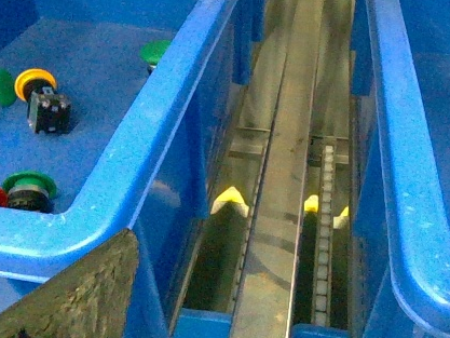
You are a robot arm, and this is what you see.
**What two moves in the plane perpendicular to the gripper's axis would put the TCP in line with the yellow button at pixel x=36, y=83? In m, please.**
In the tool frame, pointing the fingers straight at the yellow button at pixel x=36, y=83 calls for a shift of 0.249 metres left and 0.083 metres down.

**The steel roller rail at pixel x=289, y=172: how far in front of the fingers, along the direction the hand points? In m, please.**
Looks like 0.245 metres.

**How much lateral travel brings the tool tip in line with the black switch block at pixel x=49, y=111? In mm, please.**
From here, 220 millimetres left.

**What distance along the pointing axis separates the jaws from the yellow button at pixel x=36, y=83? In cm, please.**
Roughly 33.5 centimetres ahead of the tips.

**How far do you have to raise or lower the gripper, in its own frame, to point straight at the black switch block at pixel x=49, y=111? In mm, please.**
The TCP, moving up or down in the gripper's frame to center on the black switch block at pixel x=49, y=111, needs to go 95 millimetres down.

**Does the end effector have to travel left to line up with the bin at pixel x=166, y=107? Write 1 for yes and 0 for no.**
1

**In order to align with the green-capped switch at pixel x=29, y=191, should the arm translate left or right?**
That's left.

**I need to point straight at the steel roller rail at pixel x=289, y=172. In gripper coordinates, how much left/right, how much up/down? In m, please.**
To line the gripper up with the steel roller rail at pixel x=289, y=172 in its own frame, it should move 0.005 metres right and 0.132 metres down.

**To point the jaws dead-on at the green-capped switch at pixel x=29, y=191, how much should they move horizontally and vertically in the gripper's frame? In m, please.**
It's 0.198 metres left and 0.120 metres down in the gripper's frame.

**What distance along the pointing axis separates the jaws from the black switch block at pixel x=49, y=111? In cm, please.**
The black switch block at pixel x=49, y=111: 29.2 centimetres.

